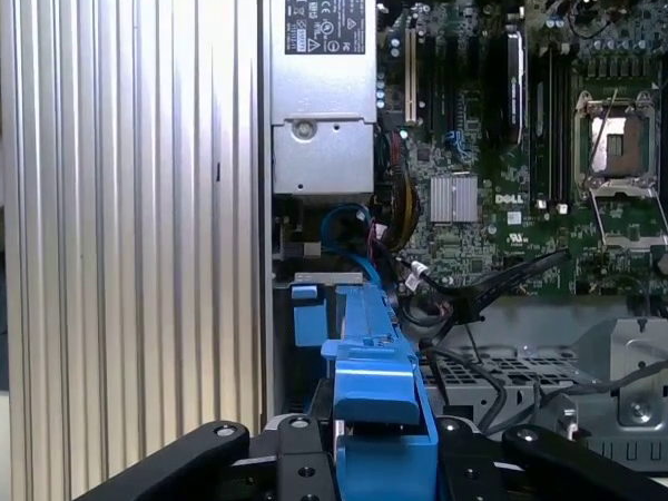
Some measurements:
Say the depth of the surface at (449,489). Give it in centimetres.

8.9 cm.

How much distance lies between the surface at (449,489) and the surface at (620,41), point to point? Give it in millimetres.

Roughly 472 mm in a straight line.

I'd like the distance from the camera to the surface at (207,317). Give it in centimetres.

About 44.1 cm.

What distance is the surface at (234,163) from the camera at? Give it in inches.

Somewhere near 17.4 in.

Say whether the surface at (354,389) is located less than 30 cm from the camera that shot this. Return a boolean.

True

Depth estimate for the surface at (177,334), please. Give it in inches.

17.4 in or so.

